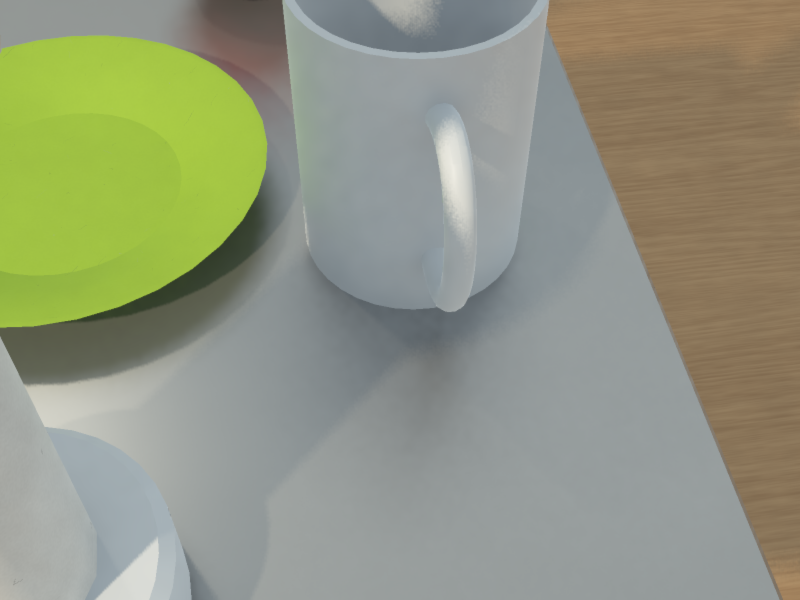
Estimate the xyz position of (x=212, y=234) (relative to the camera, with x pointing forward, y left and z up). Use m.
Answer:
(0.376, 0.070, 0.024)

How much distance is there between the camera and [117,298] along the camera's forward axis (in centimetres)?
35.4

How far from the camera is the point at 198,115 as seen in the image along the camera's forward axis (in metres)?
0.428

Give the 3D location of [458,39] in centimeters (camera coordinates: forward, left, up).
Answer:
(37.5, -2.2, 9.7)

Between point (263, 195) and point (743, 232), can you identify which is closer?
point (263, 195)

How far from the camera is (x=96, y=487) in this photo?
0.287 m

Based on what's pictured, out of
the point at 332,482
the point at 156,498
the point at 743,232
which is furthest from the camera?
the point at 743,232

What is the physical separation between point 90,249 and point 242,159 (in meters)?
0.069

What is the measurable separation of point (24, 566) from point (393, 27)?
23.3cm

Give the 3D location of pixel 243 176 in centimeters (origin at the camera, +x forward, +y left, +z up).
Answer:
(39.7, 6.2, 4.9)

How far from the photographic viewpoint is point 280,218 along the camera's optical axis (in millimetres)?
405

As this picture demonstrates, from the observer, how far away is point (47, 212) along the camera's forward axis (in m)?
0.401

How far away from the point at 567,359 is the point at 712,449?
58 mm

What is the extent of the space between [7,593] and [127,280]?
0.152m

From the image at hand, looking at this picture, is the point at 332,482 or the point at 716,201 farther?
the point at 716,201

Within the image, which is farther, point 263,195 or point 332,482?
point 263,195

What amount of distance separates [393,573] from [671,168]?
117.2 cm

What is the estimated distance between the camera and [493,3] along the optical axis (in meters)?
0.354

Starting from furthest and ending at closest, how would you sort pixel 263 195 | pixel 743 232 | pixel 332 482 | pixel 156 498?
pixel 743 232
pixel 263 195
pixel 332 482
pixel 156 498

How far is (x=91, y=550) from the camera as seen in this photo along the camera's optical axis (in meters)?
0.268

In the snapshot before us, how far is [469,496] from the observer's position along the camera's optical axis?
12.77 inches

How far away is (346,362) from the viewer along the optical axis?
35.9 centimetres

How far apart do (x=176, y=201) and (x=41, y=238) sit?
0.054m
